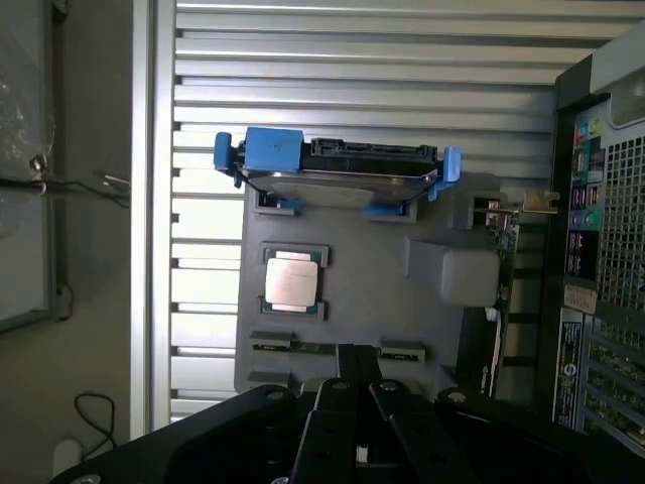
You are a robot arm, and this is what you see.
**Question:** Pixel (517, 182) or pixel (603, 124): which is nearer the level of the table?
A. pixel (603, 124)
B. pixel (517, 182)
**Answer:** B

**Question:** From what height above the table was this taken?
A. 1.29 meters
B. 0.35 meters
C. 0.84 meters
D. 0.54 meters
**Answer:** B

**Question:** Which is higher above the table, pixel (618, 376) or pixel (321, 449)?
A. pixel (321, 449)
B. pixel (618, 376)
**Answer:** A

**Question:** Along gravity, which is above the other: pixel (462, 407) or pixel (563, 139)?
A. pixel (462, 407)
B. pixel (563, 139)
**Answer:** A

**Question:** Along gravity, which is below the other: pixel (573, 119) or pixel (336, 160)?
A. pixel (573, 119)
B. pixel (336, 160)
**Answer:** A

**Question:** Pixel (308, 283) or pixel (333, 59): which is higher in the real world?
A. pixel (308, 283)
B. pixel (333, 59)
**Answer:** A

